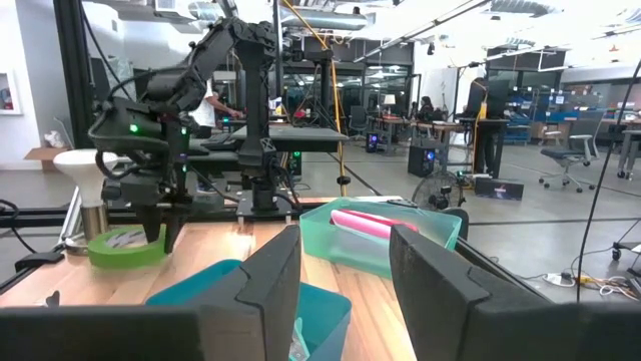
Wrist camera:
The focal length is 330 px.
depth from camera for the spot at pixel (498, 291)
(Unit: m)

~0.062 m

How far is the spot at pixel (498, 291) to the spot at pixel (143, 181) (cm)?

~46.4 cm

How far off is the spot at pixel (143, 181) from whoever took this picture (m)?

~0.438 m

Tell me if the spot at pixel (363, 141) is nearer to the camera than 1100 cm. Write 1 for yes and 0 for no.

1

